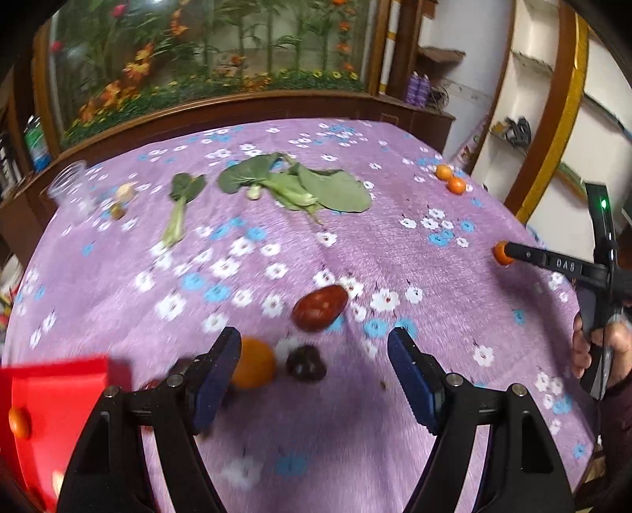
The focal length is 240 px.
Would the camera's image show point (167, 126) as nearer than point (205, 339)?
No

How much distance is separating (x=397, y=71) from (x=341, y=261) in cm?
157.6

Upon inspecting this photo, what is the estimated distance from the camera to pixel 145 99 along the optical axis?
731 millimetres

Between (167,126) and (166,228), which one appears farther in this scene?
(167,126)

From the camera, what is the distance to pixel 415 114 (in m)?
1.138

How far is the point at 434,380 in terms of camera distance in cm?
7.2

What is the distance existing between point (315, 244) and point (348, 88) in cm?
130.1

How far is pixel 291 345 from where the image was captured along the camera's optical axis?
0.578ft

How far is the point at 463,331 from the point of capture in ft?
0.629

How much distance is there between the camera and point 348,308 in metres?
0.199

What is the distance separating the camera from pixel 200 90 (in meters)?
0.843

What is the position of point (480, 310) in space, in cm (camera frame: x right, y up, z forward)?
(17.2, -4.7, 20.8)

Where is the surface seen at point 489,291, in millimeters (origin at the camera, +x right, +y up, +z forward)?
(202, -29, 226)

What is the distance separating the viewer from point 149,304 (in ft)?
0.595

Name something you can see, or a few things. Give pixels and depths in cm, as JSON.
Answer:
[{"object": "dark fruit", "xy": [306, 363], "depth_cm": 15.0}, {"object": "red fruit", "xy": [320, 308], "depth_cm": 17.1}]

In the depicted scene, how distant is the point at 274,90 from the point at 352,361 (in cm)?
126.8

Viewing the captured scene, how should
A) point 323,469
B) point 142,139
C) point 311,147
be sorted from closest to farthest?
point 323,469 → point 311,147 → point 142,139

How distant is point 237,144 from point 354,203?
274 millimetres
